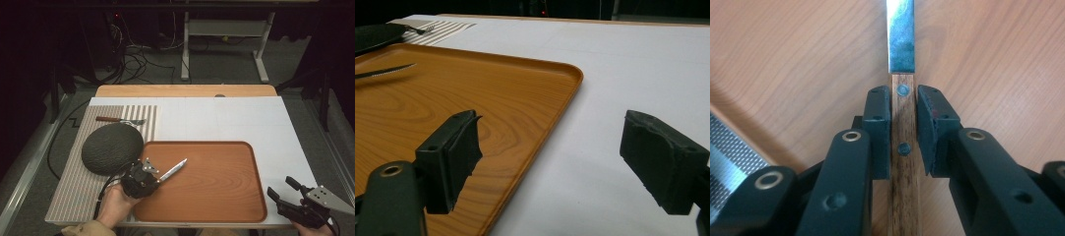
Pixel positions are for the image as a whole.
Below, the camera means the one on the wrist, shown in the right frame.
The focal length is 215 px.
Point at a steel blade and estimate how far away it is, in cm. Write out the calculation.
Location: (901, 37)
Edge pixels: (887, 36), (914, 36)
Apparent size = 914 − 887 = 27 px
Real size ≈ 1.4 cm
Distance from the camera = focal length × real size / apparent size = 215 × 1.4 / 27 = 11.1 cm
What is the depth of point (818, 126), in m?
0.14
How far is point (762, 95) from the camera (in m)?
0.14
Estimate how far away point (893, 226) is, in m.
0.10
